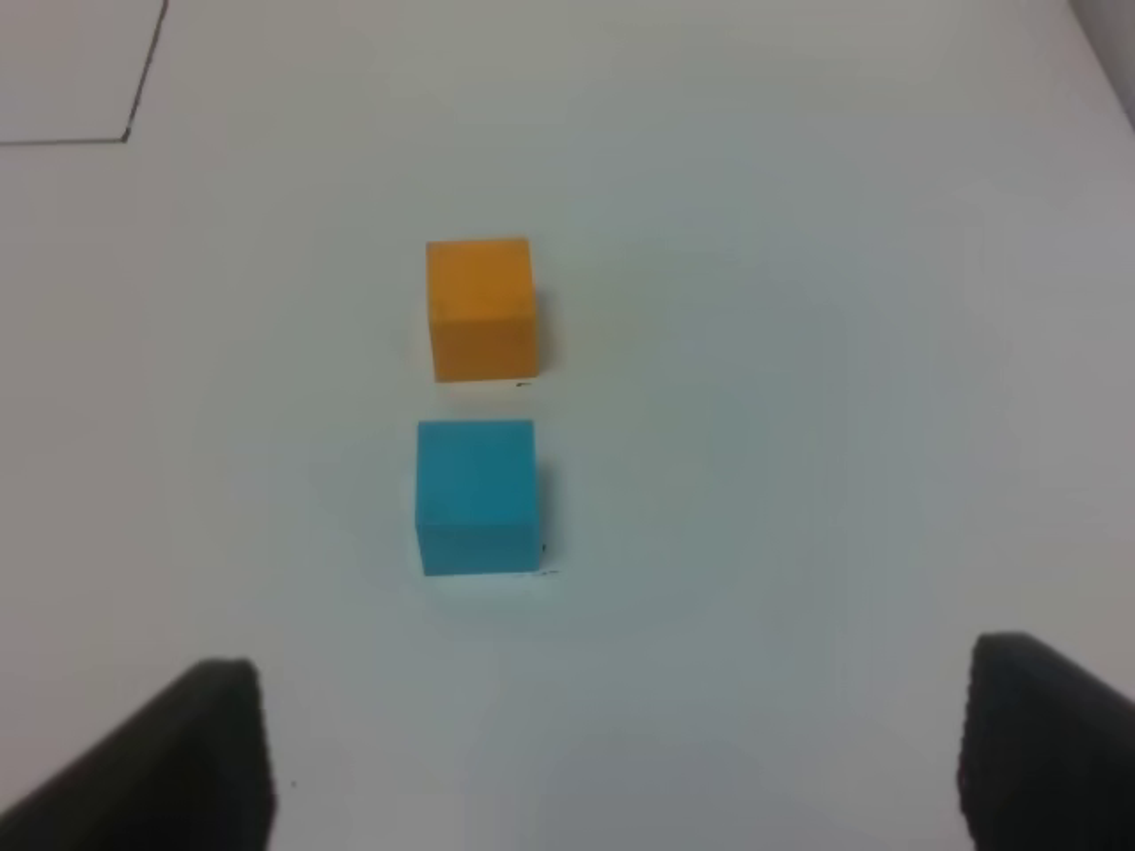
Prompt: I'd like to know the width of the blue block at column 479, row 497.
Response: 1.6in

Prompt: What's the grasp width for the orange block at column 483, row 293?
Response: 1.6in

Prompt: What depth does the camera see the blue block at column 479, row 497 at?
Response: 14.1in

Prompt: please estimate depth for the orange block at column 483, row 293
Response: 16.2in

